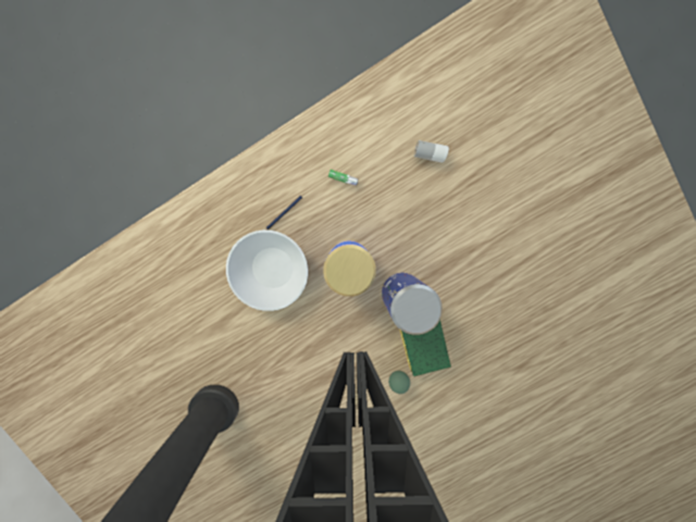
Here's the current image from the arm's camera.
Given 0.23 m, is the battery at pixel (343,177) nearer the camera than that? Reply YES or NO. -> NO
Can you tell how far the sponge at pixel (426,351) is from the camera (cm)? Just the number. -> 46.8
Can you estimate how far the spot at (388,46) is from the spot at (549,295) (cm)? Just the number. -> 120.6
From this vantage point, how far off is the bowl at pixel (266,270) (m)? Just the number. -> 0.473
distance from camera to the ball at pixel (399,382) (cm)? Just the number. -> 46.6
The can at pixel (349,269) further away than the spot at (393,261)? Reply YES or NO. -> NO
